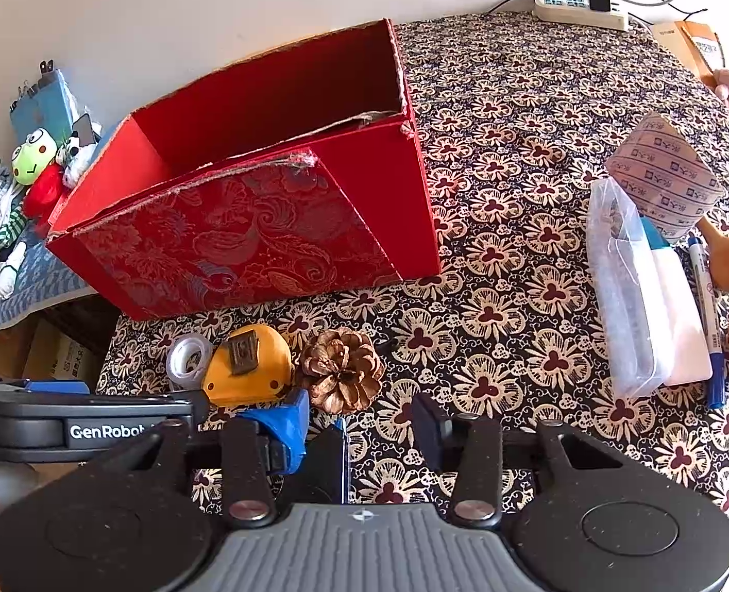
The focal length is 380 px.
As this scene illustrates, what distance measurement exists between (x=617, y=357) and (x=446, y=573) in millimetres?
192

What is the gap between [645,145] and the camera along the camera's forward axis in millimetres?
202

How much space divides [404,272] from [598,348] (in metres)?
0.143

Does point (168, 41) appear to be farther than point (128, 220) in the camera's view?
Yes

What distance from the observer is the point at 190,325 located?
1.001ft

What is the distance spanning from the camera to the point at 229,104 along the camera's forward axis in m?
0.335

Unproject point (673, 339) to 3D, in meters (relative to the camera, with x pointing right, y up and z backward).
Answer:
(0.188, -0.025, -0.178)

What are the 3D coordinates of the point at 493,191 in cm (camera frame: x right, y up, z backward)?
(10.7, 8.7, -30.2)

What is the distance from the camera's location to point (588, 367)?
0.209 metres

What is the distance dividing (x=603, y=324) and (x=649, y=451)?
0.285 feet

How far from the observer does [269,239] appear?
0.779 feet

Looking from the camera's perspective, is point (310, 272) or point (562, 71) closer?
point (310, 272)

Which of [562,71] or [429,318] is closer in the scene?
[429,318]

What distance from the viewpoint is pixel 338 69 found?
1.033ft

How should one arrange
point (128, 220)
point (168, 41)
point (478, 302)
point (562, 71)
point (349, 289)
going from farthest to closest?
point (168, 41)
point (562, 71)
point (349, 289)
point (478, 302)
point (128, 220)

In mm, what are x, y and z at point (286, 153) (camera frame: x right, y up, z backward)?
(-40, 73, -185)

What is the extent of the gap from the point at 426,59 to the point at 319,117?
9.14 inches

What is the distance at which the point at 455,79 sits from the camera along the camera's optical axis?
0.414 meters

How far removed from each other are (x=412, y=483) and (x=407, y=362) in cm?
7.7

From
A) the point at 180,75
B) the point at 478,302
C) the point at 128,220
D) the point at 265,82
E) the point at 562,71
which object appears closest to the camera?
the point at 128,220

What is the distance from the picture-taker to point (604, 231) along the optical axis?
217 millimetres

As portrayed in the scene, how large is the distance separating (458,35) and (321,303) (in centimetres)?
50.6

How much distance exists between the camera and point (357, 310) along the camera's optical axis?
10.71 inches
